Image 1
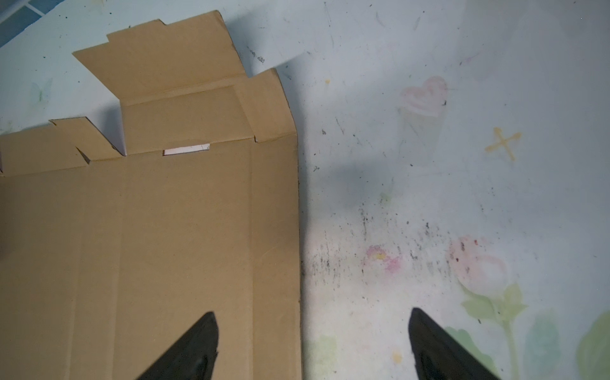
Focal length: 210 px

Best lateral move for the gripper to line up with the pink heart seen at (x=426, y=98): right.
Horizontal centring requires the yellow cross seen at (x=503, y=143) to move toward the left.
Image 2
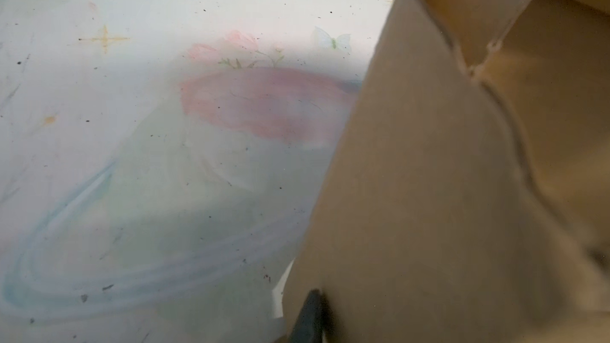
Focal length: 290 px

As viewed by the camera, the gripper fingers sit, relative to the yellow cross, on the right.
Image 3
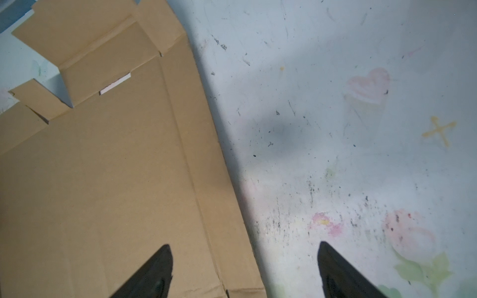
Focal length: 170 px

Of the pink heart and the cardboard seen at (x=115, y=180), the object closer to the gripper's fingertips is the pink heart.
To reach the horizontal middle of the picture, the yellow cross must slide left.
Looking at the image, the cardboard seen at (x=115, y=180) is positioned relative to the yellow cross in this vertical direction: down.
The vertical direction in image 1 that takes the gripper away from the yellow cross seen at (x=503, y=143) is down.
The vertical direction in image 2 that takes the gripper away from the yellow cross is down.
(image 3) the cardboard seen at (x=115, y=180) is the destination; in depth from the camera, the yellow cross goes farther
